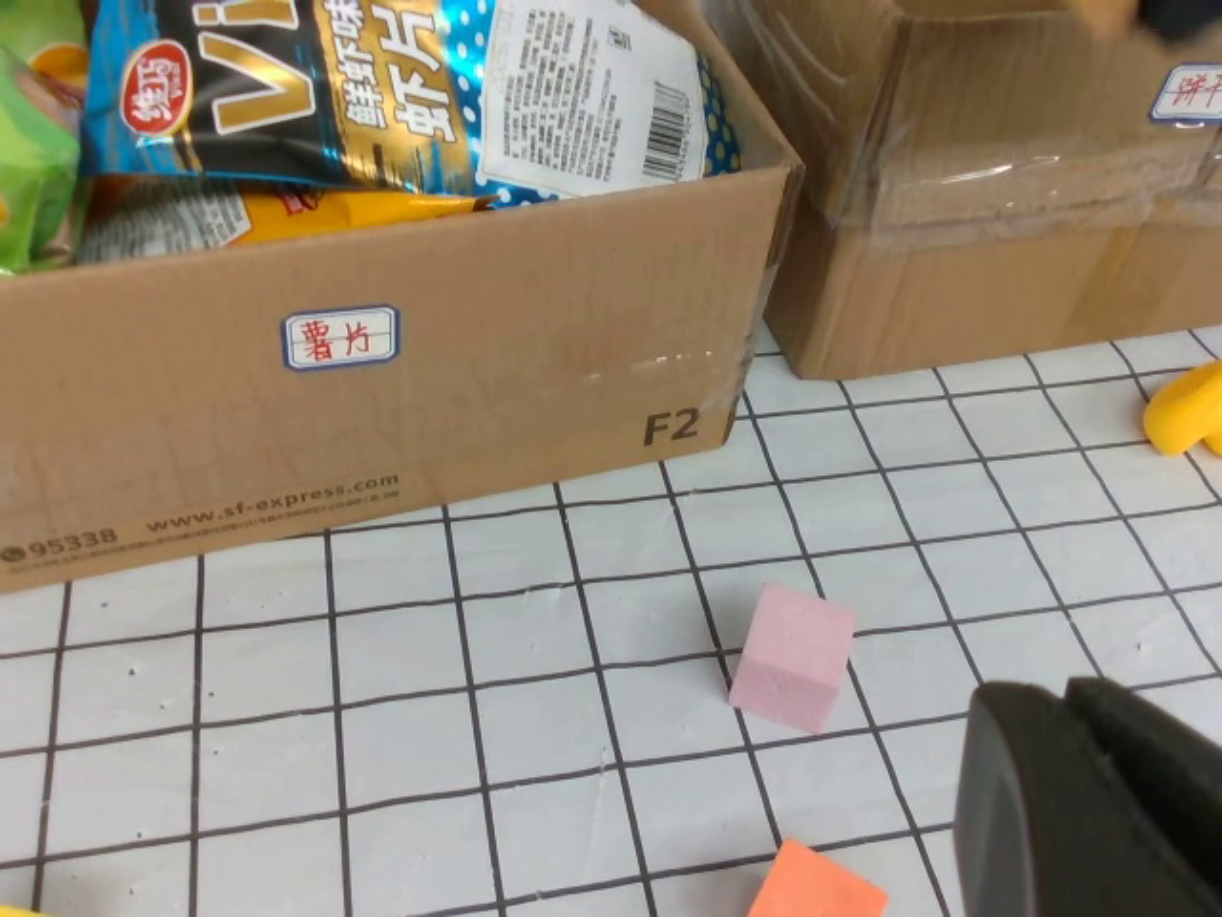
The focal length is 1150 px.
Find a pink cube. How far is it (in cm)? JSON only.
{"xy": [799, 640], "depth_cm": 40.2}
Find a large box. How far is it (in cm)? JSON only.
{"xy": [531, 344], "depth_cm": 41.4}
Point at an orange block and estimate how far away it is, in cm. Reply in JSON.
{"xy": [804, 887], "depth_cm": 34.3}
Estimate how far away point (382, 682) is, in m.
0.418
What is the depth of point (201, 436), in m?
0.397
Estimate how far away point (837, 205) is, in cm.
45.7
